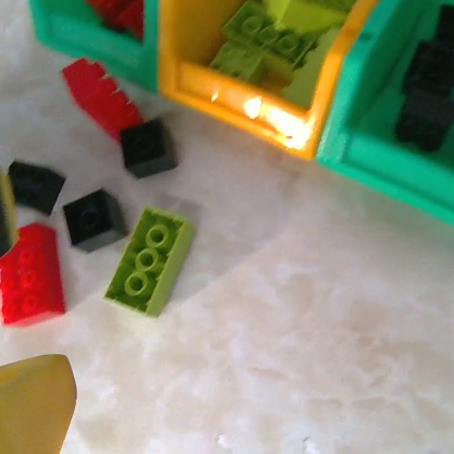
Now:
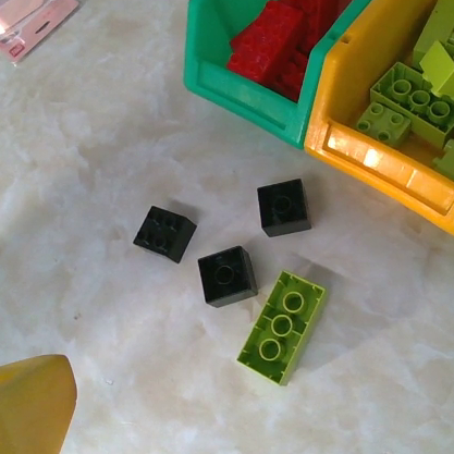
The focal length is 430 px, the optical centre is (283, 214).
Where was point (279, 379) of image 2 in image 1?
[145, 310]
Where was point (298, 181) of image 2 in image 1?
[158, 123]
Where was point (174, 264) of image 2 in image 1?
[44, 215]
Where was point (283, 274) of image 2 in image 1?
[145, 212]
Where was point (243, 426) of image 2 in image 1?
[120, 362]
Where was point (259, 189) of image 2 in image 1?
[121, 133]
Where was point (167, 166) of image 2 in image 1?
[33, 121]
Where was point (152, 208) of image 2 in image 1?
[14, 163]
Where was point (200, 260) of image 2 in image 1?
[65, 208]
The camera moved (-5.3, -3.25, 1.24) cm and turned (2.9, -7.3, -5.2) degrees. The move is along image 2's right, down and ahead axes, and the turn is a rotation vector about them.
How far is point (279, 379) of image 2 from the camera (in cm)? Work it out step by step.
Same point in image 1: (145, 310)
Lens distortion: small
Without the rotation = (145, 310) rotated by (-2.9, 7.3, 5.2) degrees = (193, 319)
Parallax in x = 193 − 279 = -86 px
Pixels from centre = 193 − 283 = -90 px
Depth = (focal length × move right − pixels from centre × move ahead) ÷ parallax = (430 × (-5.3) − (-90) × 1.24) ÷ (-86) = (-2279 − (-111.6)) ÷ (-86) = -2167.4 ÷ (-86) = 25.2 cm
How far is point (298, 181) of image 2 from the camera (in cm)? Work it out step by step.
Same point in image 1: (158, 123)
Lens distortion: small
Without the rotation = (158, 123) rotated by (-2.9, 7.3, 5.2) degrees = (224, 140)
Parallax in x = 224 − 298 = -74 px
Pixels from centre = 224 − 283 = -59 px
Depth = (focal length × move right − pixels from centre × move ahead) ÷ parallax = (430 × (-5.3) − (-59) × 1.24) ÷ (-74) = (-2279 − (-73.16)) ÷ (-74) = -2205.84 ÷ (-74) = 29.8 cm
